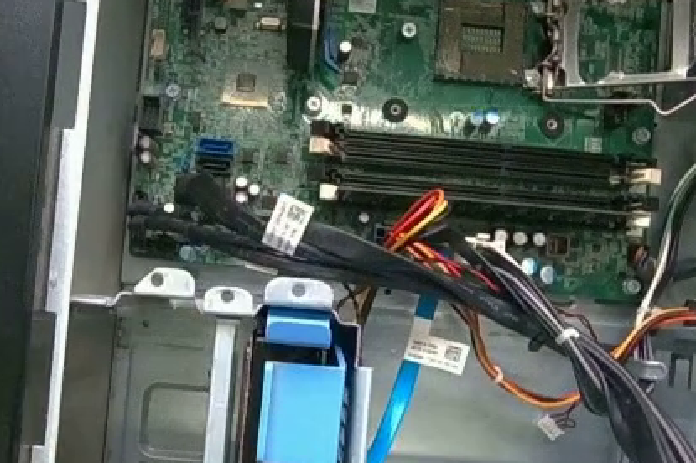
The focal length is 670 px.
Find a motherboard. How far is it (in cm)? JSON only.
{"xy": [356, 36], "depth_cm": 31.5}
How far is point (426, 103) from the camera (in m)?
0.314
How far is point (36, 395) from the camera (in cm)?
15.7
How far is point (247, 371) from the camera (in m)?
0.175
